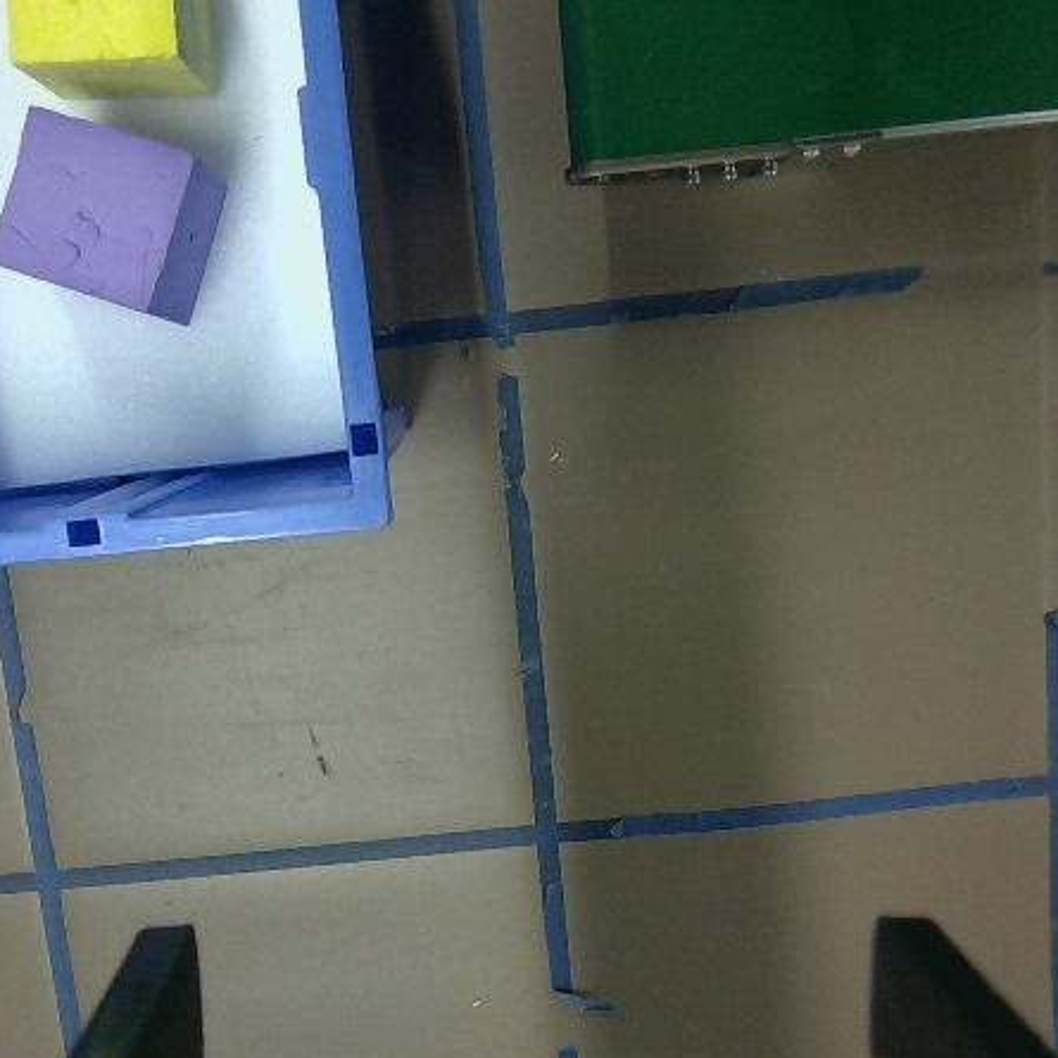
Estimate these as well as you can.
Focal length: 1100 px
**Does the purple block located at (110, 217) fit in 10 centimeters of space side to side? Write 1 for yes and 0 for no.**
1

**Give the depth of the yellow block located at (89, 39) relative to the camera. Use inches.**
14.9 inches.

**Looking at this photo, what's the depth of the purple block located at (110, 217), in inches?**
15.3 inches.

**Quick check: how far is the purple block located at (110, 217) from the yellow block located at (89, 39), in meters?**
0.060 meters.

